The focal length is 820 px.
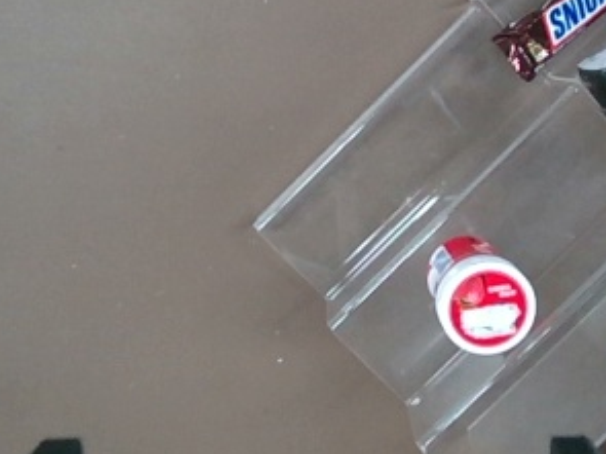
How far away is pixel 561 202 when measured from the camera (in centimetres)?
59.0

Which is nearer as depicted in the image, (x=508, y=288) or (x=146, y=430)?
(x=508, y=288)

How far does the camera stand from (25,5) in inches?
23.09

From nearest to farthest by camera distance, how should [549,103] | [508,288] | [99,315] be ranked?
[508,288], [549,103], [99,315]

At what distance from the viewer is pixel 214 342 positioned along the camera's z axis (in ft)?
2.06

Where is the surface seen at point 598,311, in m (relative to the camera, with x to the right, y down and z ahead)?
(0.184, 0.053, 0.498)

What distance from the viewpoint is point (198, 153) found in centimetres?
60.1

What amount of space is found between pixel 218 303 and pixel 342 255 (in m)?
0.10

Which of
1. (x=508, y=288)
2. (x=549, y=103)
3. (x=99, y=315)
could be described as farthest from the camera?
(x=99, y=315)

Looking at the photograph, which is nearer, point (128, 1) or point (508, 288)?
point (508, 288)

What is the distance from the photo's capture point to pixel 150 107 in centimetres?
59.6

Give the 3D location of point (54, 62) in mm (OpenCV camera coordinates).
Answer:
(-177, -118, 593)

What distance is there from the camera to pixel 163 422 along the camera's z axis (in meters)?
0.64

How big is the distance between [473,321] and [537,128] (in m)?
0.21

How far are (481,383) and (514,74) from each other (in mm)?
217

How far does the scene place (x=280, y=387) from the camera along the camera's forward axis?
0.63 metres

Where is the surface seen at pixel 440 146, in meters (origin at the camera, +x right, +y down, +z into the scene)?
(0.101, -0.059, 0.590)

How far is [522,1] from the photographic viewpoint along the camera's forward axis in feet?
1.85

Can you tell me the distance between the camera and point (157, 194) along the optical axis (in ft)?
2.00

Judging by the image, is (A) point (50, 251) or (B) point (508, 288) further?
(A) point (50, 251)

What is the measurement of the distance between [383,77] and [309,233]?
0.13 metres

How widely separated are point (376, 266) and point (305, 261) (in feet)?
0.18

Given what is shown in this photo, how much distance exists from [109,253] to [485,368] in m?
0.28
